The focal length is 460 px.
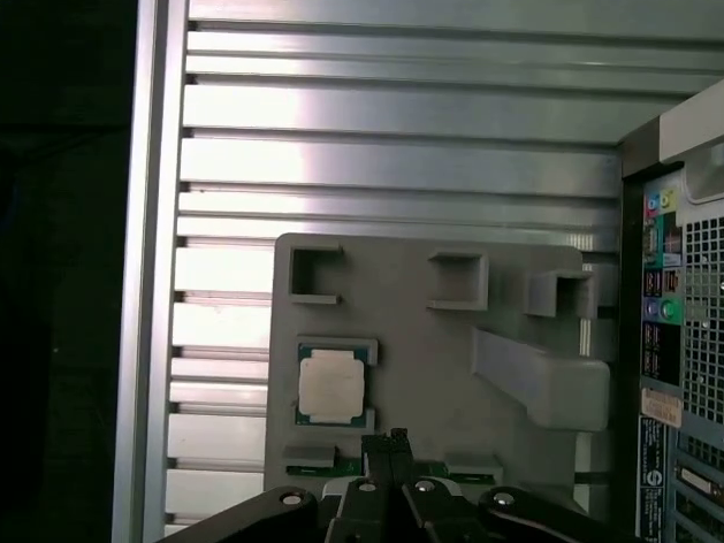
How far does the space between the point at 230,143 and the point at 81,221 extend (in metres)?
1.04

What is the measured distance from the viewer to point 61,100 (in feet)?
3.78

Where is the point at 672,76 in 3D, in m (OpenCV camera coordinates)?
(0.229, -0.144, 0.335)

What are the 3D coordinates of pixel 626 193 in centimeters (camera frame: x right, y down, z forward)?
(18.3, -5.4, 31.4)

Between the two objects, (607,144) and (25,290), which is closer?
(607,144)

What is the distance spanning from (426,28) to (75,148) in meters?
1.15

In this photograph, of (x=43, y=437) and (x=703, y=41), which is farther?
(x=43, y=437)

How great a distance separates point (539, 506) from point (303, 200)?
265 mm

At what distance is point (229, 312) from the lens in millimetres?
328

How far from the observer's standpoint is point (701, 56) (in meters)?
0.34

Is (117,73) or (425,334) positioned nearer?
(425,334)

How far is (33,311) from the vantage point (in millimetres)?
1160

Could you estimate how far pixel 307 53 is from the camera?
13.18 inches

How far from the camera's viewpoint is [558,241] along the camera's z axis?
33.1 cm

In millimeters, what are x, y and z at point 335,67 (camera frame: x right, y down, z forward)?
(-19, -150, 334)

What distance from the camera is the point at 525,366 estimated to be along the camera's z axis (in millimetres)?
206

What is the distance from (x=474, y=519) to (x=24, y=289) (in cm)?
139.2

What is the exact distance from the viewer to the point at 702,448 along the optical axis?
0.844 feet

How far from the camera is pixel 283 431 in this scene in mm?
317

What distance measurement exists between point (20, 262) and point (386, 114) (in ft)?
4.02

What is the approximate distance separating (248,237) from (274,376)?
0.10 m
